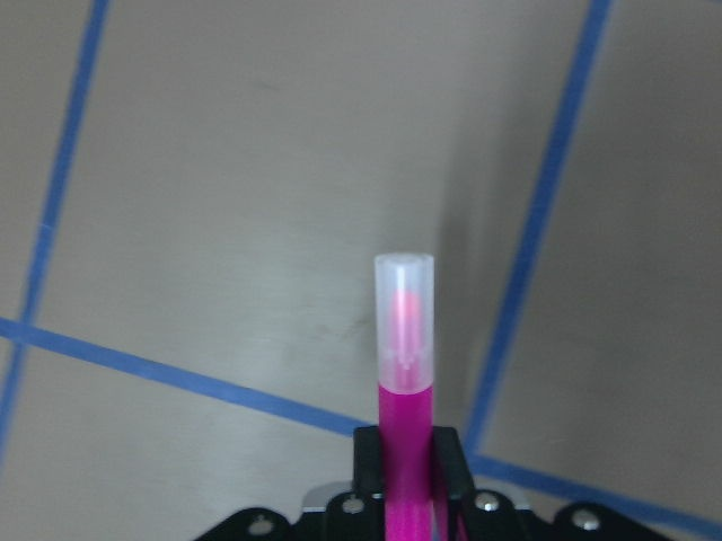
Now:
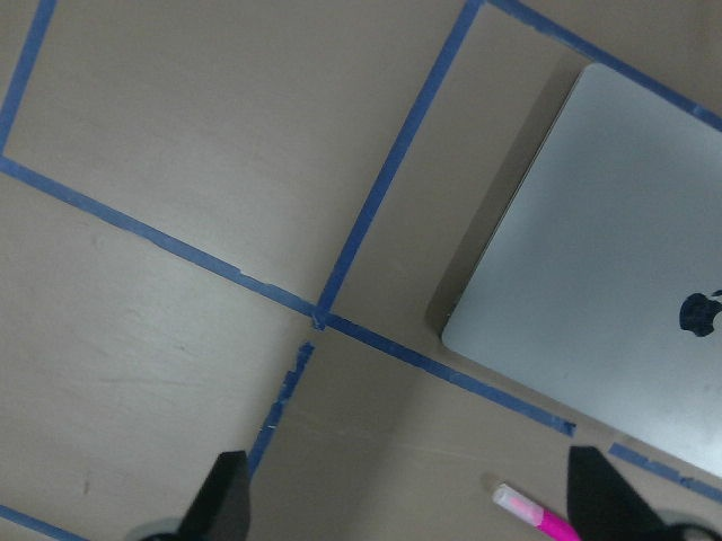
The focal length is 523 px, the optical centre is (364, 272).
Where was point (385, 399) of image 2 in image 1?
out of view
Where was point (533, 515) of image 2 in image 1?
out of view
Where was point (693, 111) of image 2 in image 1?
out of view
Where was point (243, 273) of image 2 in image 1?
out of view
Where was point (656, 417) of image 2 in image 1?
out of view
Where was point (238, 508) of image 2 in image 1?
on the gripper
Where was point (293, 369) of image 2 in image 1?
out of view
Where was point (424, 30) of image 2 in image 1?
out of view
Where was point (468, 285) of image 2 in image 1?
out of view
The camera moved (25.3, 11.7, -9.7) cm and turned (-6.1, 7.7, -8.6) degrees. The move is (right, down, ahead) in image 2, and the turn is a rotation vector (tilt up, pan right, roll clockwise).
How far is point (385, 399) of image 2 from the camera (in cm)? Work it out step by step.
In image 1: out of view, so can't triangulate
Depth ≈ 40.3 cm
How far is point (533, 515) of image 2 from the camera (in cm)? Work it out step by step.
In image 1: out of view, so can't triangulate
Depth ≈ 40.6 cm
